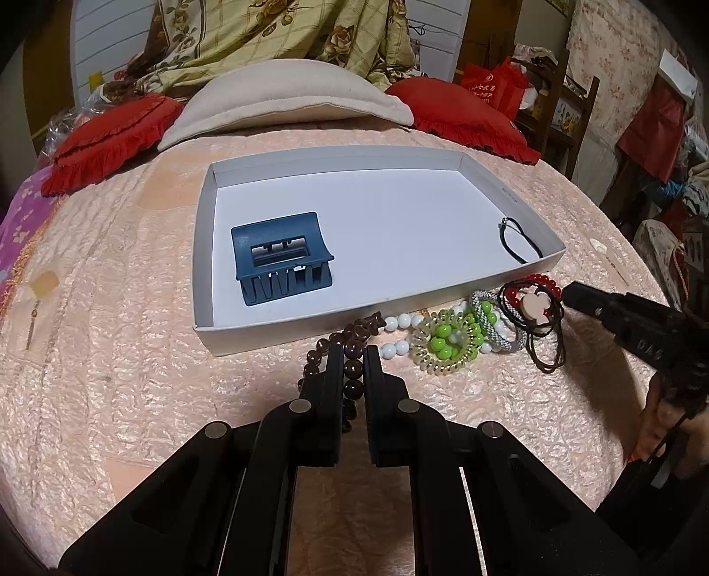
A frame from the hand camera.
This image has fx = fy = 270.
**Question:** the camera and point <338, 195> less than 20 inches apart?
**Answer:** Yes.

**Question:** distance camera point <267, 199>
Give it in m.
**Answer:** 0.252 meters.

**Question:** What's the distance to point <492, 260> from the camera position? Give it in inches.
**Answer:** 9.2 inches.

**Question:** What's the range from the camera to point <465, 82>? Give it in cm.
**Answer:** 96.3 centimeters.

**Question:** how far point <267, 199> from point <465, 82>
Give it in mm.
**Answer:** 1340 millimeters.

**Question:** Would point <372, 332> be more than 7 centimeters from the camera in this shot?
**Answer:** Yes.

